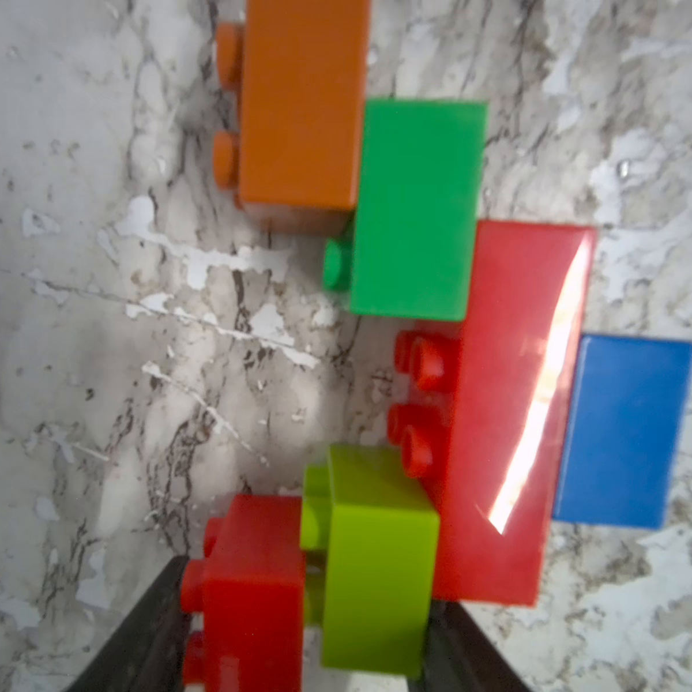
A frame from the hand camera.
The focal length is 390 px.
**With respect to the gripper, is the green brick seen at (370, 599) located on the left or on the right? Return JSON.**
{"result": "right"}

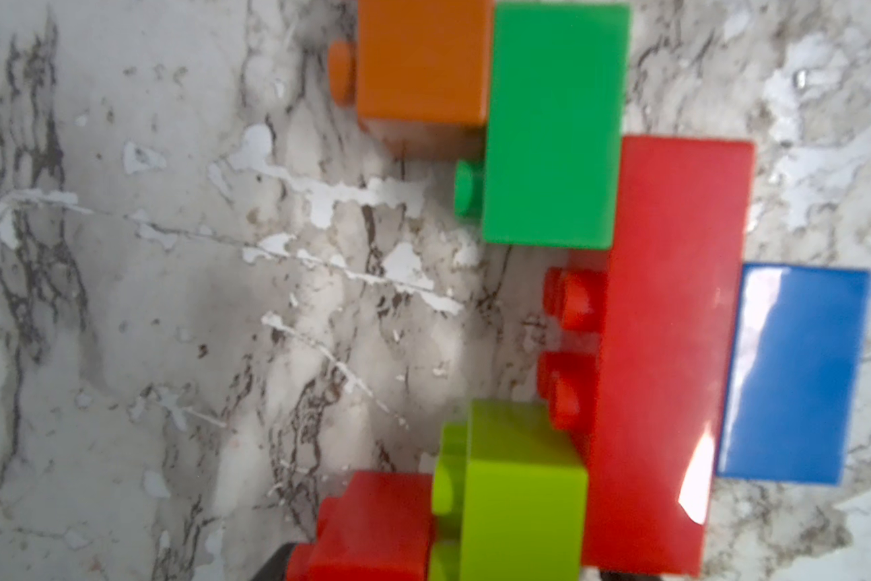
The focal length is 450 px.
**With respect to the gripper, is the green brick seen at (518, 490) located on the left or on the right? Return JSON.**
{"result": "right"}

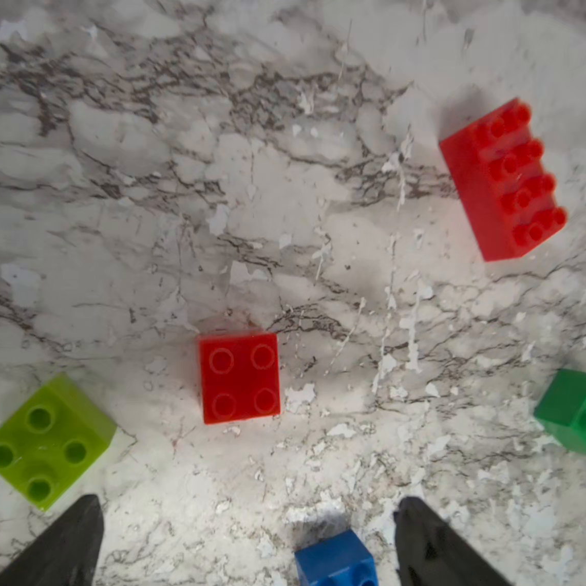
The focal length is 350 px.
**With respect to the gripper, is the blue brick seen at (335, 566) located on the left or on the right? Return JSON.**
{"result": "right"}

